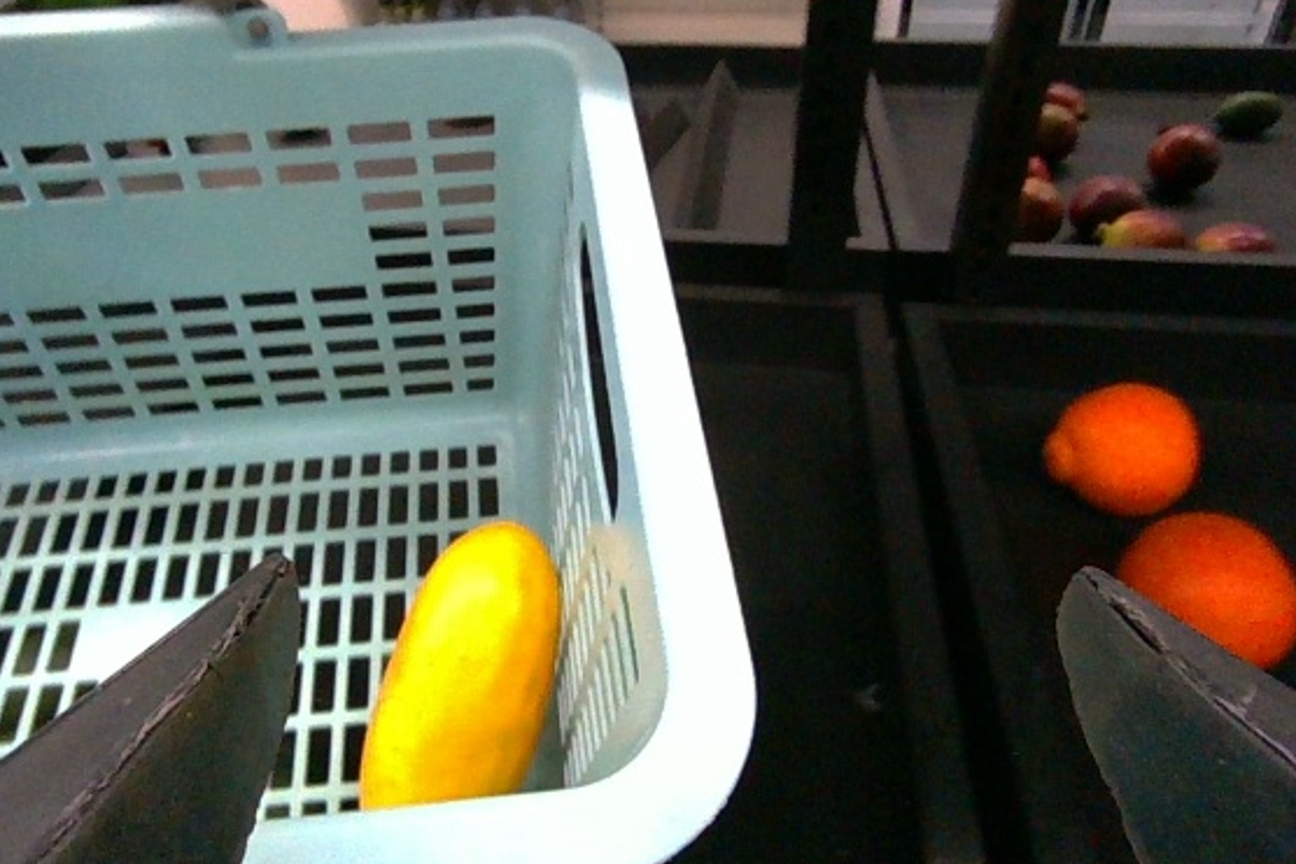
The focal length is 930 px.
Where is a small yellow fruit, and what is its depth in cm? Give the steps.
Pixel: (469, 681)
Edge pixels: (394, 653), (549, 697)
Size in pixels = sqrt((549 - 394)^2 + (697 - 653)^2) = 161 px
Real size ≈ 5.1 cm
Depth = focal length * real size / size in pixels = 930 * 5.1 / 161 = 29.5 cm
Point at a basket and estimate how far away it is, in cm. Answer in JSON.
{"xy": [220, 289], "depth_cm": 38.4}
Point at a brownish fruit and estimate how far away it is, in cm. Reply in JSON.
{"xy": [1085, 213], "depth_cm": 100.3}
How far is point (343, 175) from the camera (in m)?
0.353
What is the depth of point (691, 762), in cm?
16.3
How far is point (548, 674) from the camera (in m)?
0.299
